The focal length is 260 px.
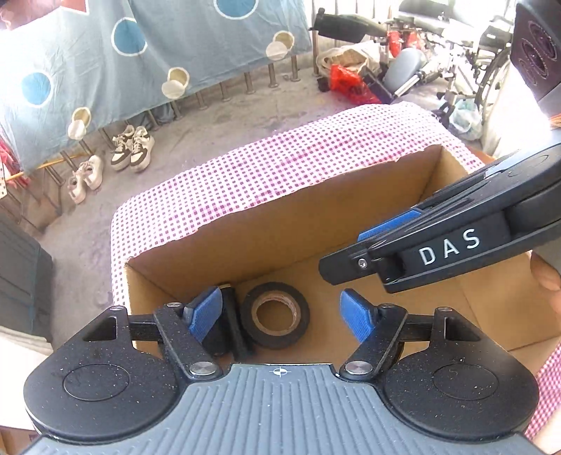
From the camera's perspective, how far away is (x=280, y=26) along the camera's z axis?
1038 millimetres

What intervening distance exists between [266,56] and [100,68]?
83.8 cm

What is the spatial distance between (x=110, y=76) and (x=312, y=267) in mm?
1273

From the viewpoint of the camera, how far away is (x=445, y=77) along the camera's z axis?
29.33 inches

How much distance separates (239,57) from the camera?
43.55 inches

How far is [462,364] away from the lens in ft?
0.17

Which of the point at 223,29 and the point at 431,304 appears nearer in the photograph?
the point at 431,304

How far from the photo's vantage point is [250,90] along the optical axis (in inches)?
51.93

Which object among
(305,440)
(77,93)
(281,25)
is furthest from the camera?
(281,25)

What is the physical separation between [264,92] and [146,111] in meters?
0.64

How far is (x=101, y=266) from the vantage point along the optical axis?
0.83 meters

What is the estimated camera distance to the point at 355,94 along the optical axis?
1.08m

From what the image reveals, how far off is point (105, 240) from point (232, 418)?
110.5 cm

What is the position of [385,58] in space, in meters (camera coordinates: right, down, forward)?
(0.505, -0.858, 1.047)

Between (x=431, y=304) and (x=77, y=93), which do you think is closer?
(x=431, y=304)

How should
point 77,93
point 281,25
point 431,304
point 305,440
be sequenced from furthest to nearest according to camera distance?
point 281,25
point 77,93
point 431,304
point 305,440

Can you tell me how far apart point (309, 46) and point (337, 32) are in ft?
1.50

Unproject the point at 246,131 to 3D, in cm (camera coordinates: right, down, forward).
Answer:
(-16.8, -44.9, 113.6)

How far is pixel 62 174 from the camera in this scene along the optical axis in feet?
3.63

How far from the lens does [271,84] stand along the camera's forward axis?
1334 mm

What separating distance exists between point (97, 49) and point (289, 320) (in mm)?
1317

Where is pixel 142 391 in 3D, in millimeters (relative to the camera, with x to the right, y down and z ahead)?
(-30, 34, 43)

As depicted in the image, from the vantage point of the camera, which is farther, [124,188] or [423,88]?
[423,88]
